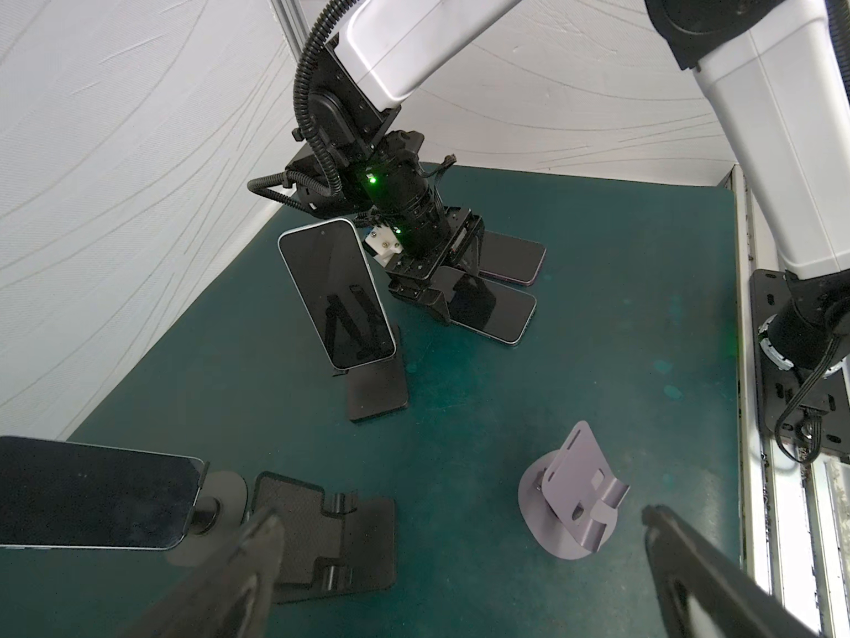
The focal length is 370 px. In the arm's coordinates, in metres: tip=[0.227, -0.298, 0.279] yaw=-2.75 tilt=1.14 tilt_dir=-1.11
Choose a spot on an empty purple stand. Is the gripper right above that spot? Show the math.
Empty purple stand: at (570, 512)
Spot straight below the gripper: (507, 601)
Offset right in the picture ≈ 0.052 m
Offset up in the picture ≈ 0.045 m
Picture right, in the arm's axes = (cos(yaw), sin(yaw)) = (cos(-2.75), sin(-2.75)) = (-0.924, -0.382)
Picture up, in the arm's axes = (-sin(yaw), cos(yaw)) = (0.382, -0.924)
Move = offset right × picture right + offset up × picture up = 0.052 × (-0.924, -0.382) + 0.045 × (0.382, -0.924) = (-0.031, -0.061) m
Goal = tip + move = (0.227, -0.298) + (-0.031, -0.061) = (0.196, -0.359) m
Length of the move = √((-0.031)² + (-0.061)²) = 0.068 m
Lined up (within 0.02 m)? 0.068 ≥ 0.02, so no
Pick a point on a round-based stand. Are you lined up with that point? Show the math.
Round-based stand: at (219, 498)
Spot straight below the gripper: (507, 601)
Offset right in the picture ≈ -0.293 m
Offset up in the picture ≈ 0.087 m
Picture right, in the arm's axes = (cos(yaw), sin(yaw)) = (cos(-2.75), sin(-2.75)) = (-0.924, -0.382)
Picture up, in the arm's axes = (-sin(yaw), cos(yaw)) = (0.382, -0.924)
Move = offset right × picture right + offset up × picture up = -0.293 × (-0.924, -0.382) + 0.087 × (0.382, -0.924) = (0.304, 0.032) m
Goal = tip + move = (0.227, -0.298) + (0.304, 0.032) = (0.531, -0.266) m
Length of the move = √(0.304² + 0.032²) = 0.306 m
Lined up (within 0.02 m)? 0.306 ≥ 0.02, so no
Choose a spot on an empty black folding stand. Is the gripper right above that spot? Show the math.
Empty black folding stand: at (323, 534)
Spot straight below the gripper: (507, 601)
Offset right in the picture ≈ -0.143 m
Offset up in the picture ≈ 0.042 m
Picture right, in the arm's axes = (cos(yaw), sin(yaw)) = (cos(-2.75), sin(-2.75)) = (-0.924, -0.382)
Picture up, in the arm's axes = (-sin(yaw), cos(yaw)) = (0.382, -0.924)
Move = offset right × picture right + offset up × picture up = -0.143 × (-0.924, -0.382) + 0.042 × (0.382, -0.924) = (0.148, 0.016) m
Goal = tip + move = (0.227, -0.298) + (0.148, 0.016) = (0.375, -0.282) m
Length of the move = √(0.148² + 0.016²) = 0.149 m
Lined up (within 0.02 m)? 0.149 ≥ 0.02, so no
